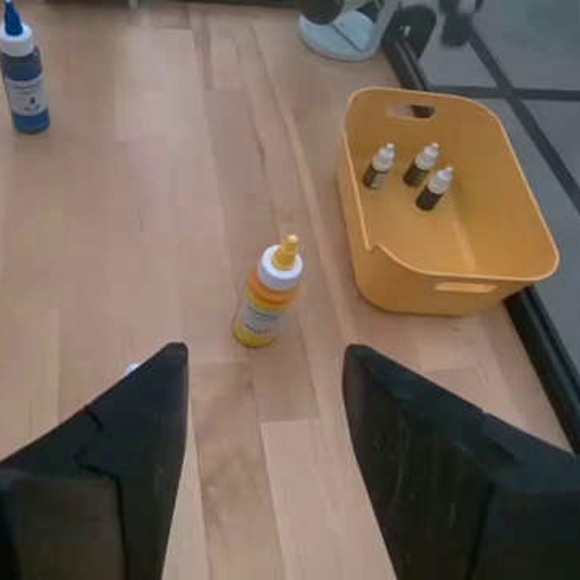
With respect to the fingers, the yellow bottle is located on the right.
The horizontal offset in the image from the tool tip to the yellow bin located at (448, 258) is twenty centimetres to the right.
